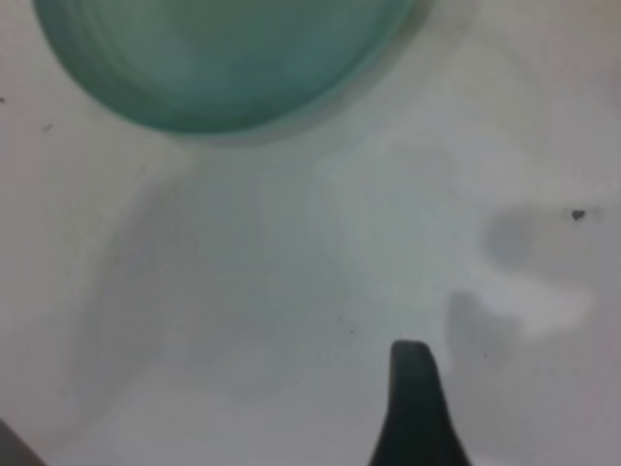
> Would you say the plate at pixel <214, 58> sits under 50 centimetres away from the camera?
Yes.
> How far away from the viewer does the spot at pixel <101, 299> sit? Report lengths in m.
Approximately 0.284 metres.
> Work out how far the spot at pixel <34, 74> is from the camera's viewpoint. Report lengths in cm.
Somewhere near 30.2 centimetres.
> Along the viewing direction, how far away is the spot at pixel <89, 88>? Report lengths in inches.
It's roughly 10.5 inches from the lens.
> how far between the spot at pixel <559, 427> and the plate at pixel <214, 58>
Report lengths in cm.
I'd say 20.7 centimetres.
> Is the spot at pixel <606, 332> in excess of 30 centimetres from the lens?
No.
